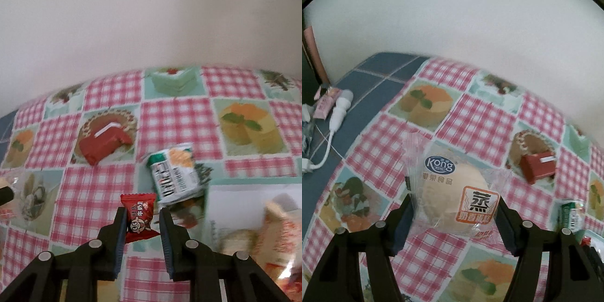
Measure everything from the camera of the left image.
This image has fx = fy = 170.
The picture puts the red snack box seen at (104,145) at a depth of 9.3 in.
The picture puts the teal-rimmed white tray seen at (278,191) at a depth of 6.8 in.
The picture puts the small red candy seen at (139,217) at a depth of 4.6 in.
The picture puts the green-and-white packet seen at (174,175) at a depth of 7.4 in.
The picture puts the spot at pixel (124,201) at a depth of 4.9 in.
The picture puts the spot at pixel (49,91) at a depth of 16.3 in.
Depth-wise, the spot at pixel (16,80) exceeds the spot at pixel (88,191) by 5.6 in.
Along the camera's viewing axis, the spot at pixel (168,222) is 3.7 in out.
